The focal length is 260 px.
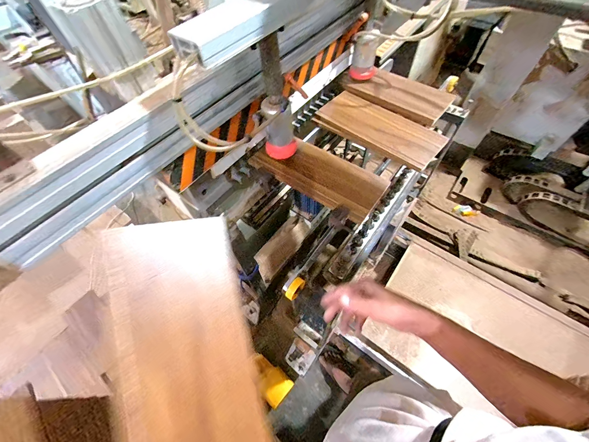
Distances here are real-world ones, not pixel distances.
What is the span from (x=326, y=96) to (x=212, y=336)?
780 millimetres

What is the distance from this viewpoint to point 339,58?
782mm

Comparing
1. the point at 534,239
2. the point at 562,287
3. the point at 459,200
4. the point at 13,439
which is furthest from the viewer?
the point at 459,200

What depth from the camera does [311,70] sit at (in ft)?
2.33

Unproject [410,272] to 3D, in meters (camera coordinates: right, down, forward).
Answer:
(0.556, 0.245, 1.233)

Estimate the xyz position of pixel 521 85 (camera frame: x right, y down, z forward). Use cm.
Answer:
(119.4, -71.0, 135.2)

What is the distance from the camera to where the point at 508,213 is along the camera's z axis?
5.150ft

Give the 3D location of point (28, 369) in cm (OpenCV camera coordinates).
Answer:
(-104.2, 58.1, 100.7)

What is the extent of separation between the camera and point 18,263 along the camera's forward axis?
14.45 inches

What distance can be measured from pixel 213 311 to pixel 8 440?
39.4cm

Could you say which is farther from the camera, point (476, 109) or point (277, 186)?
point (476, 109)

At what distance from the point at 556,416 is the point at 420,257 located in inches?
39.98

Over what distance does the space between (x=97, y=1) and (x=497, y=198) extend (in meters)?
2.00

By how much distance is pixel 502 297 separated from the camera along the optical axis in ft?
3.67

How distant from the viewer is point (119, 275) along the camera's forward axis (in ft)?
0.97

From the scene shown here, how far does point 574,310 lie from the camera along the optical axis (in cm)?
122.5

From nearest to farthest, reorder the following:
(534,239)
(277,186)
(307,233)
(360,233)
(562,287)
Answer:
(360,233) → (277,186) → (307,233) → (562,287) → (534,239)

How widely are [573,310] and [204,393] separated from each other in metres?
1.72

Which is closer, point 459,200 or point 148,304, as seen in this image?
point 148,304

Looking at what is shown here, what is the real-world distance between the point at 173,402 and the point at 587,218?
1.97 m

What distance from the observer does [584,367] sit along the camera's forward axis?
3.119 feet

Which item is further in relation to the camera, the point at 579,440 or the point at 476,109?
the point at 476,109

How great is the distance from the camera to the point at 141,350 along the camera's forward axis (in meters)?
0.28
